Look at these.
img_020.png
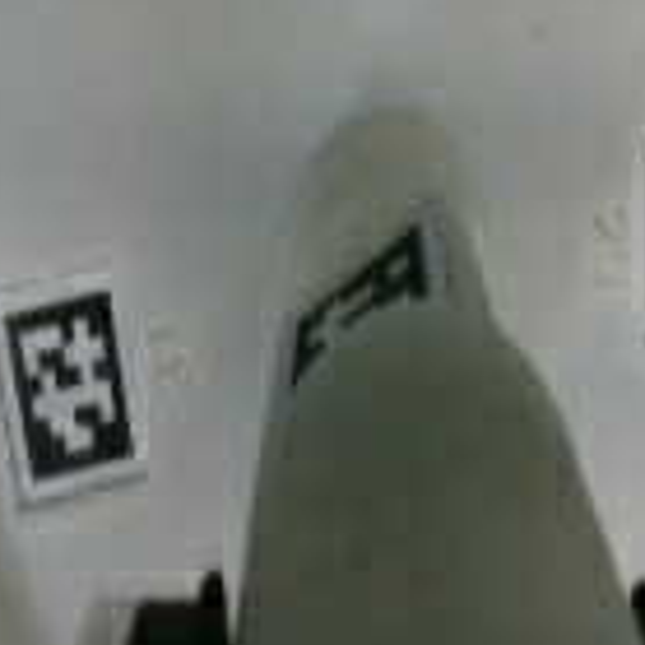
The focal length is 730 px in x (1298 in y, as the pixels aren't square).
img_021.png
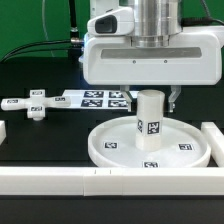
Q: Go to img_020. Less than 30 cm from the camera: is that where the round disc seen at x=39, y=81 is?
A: Yes
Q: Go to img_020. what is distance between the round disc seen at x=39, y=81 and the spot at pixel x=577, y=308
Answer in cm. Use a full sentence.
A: The distance separating the round disc seen at x=39, y=81 and the spot at pixel x=577, y=308 is roughly 10.3 cm.
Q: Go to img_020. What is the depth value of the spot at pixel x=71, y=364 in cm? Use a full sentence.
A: The spot at pixel x=71, y=364 appears at a camera distance of 14.6 cm.
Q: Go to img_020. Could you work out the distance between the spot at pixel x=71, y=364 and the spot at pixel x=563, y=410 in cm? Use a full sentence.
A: Measured in 3D, the distance from the spot at pixel x=71, y=364 to the spot at pixel x=563, y=410 is 9.7 cm.
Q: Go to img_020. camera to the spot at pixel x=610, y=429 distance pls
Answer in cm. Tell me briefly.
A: The spot at pixel x=610, y=429 sits 14.7 cm from the camera.
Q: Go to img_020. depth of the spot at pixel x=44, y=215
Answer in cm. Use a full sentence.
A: The range from the camera to the spot at pixel x=44, y=215 is 13.9 cm.
